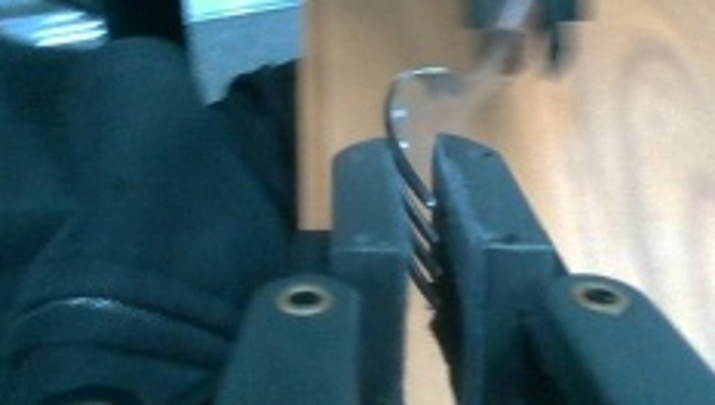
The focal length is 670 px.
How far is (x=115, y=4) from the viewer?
1.472ft

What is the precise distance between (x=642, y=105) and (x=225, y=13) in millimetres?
1398

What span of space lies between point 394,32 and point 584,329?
0.254m

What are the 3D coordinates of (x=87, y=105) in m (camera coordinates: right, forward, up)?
(-0.112, 0.273, 0.040)

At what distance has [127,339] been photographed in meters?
0.214

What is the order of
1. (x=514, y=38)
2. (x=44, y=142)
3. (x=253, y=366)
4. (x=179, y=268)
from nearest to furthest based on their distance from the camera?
(x=253, y=366), (x=514, y=38), (x=179, y=268), (x=44, y=142)

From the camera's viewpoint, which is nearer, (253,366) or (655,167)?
(253,366)

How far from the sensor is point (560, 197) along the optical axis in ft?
0.799

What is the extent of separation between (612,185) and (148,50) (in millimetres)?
213

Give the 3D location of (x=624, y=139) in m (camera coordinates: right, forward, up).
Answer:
(0.102, 0.253, 0.024)

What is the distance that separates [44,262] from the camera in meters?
0.229

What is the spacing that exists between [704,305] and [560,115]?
8.9cm

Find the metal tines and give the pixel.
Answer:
(415, 228)

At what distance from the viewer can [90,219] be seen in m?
0.240

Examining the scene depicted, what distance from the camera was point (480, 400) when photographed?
0.268 ft

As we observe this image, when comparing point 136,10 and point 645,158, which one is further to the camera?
point 136,10

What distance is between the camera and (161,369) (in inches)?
8.40

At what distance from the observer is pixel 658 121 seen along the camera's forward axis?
0.840ft
